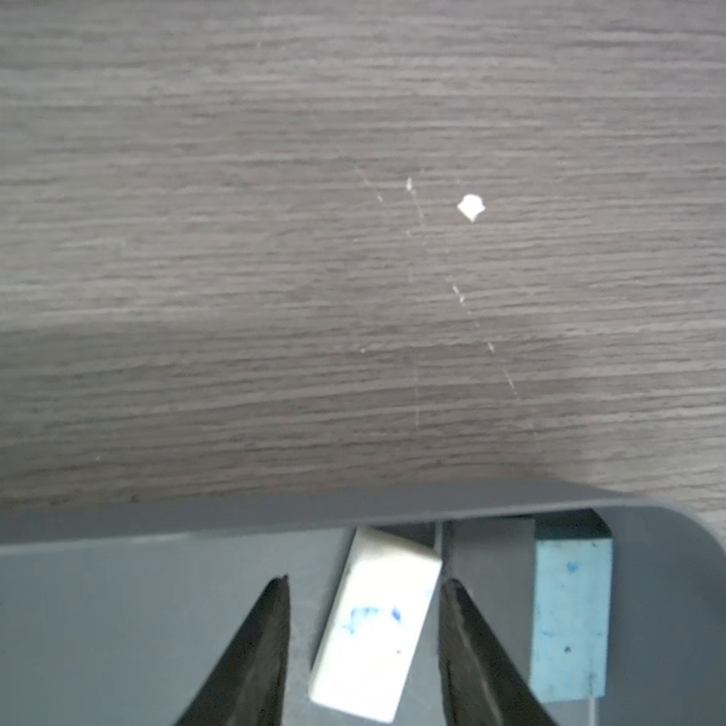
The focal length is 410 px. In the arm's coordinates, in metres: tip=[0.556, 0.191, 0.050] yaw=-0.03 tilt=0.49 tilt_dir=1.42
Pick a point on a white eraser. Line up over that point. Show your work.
White eraser: pixel (378, 628)
Going straight down, the gripper lands at: (373, 546)
Offset right in the picture ~ 0.000 m
Offset up in the picture ~ -0.014 m
Picture right, in the arm's axes = (cos(yaw), sin(yaw)) = (cos(-0.03), sin(-0.03)) = (1.000, -0.030)
Picture up, in the arm's axes = (-sin(yaw), cos(yaw)) = (0.030, 1.000)
Move = offset right * picture right + offset up * picture up = 0.000 * (1.000, -0.030) + (-0.014) * (0.030, 1.000) = (0.000, -0.014) m
New position = tip + move = (0.556, 0.191) + (0.000, -0.014) = (0.556, 0.177) m
Distance to move = sqrt(0.000**2 + (-0.014)**2) = 0.014 m
Lined up already (within 0.02 m)? 0.014 < 0.02, so yes
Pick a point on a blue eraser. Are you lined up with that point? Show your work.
Blue eraser: pixel (569, 616)
Going straight down, the gripper lands at: (373, 546)
Offset right in the picture ~ 0.055 m
Offset up in the picture ~ -0.015 m
Picture right, in the arm's axes = (cos(yaw), sin(yaw)) = (cos(-0.03), sin(-0.03)) = (1.000, -0.030)
Picture up, in the arm's axes = (-sin(yaw), cos(yaw)) = (0.030, 1.000)
Move = offset right * picture right + offset up * picture up = 0.055 * (1.000, -0.030) + (-0.015) * (0.030, 1.000) = (0.055, -0.017) m
New position = tip + move = (0.556, 0.191) + (0.055, -0.017) = (0.611, 0.174) m
Distance to move = sqrt(0.055**2 + (-0.017)**2) = 0.058 m
Lined up (within 0.02 m)? 0.058 >= 0.02, so no
